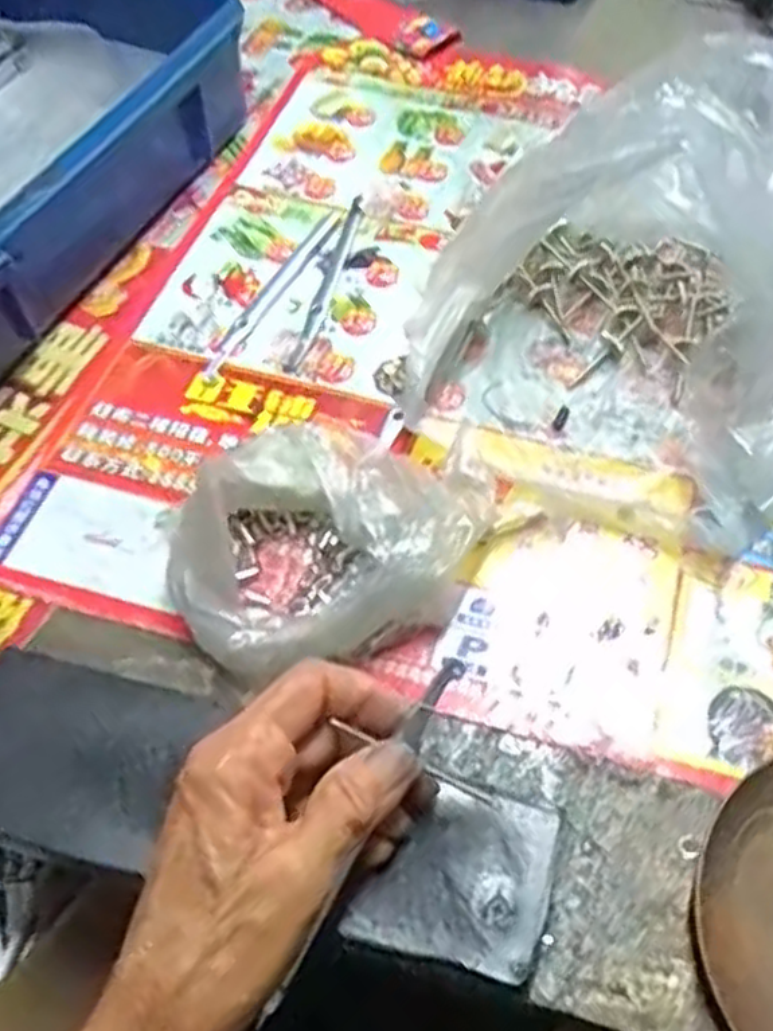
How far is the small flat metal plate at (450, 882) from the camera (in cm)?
31.6
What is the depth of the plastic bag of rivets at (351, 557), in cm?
37.9
